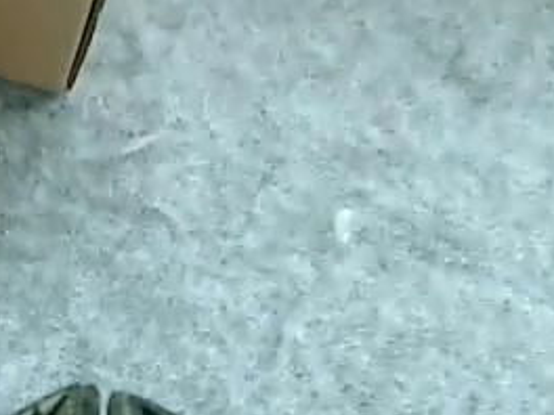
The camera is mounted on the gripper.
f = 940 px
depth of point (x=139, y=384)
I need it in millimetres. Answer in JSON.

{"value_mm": 202}

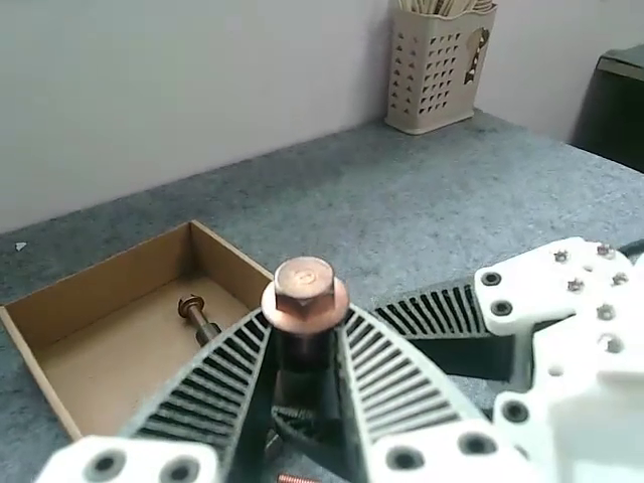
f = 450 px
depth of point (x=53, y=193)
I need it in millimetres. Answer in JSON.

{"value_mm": 448}

